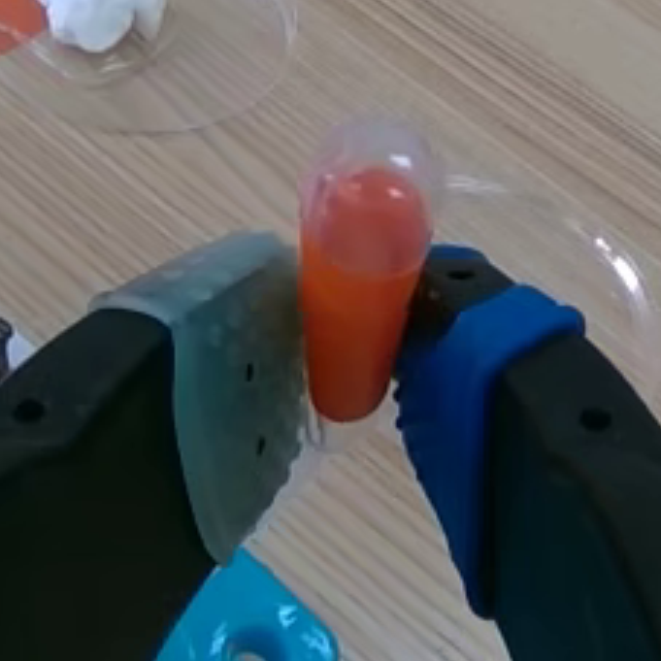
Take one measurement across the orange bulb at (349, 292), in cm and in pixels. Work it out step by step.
Actual size ≈ 1.1 cm
Edges: (298, 292), (414, 292)
Size in pixels = 414 - 298 = 116 px
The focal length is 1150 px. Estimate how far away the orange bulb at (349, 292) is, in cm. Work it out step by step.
Depth = focal length · actual size / size in pixels = 1150 · 1.1 / 116 = 10.9 cm
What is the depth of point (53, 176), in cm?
28.8
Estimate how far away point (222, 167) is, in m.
0.304
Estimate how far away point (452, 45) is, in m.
0.362
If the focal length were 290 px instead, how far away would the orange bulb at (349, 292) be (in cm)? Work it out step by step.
Depth = focal length · actual size / size in pixels = 290 · 1.1 / 116 = 2.8 cm
